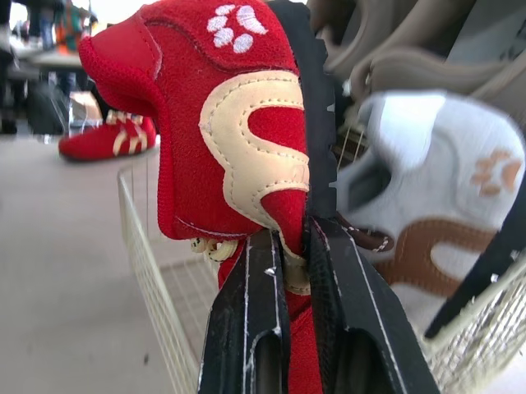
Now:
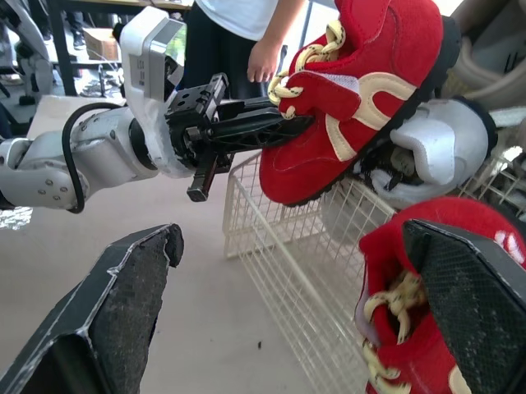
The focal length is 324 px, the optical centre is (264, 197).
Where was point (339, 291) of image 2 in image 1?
hidden
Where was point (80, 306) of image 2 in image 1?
on the gripper
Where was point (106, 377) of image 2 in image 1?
on the gripper
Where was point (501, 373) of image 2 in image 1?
on the gripper
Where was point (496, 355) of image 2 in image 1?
on the gripper
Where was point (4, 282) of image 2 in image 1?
out of view
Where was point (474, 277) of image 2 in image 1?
on the gripper
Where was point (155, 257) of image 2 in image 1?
on the gripper
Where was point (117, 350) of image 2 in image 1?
on the gripper
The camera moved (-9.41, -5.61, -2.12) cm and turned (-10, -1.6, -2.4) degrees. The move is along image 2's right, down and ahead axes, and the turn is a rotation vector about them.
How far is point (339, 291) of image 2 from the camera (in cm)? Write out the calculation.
Same point in image 1: hidden, so can't triangulate
Depth by eye ~ 33.8 cm
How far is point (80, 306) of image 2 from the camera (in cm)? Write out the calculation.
Same point in image 1: it moves with the camera, so can't triangulate
Depth by eye ~ 6.0 cm
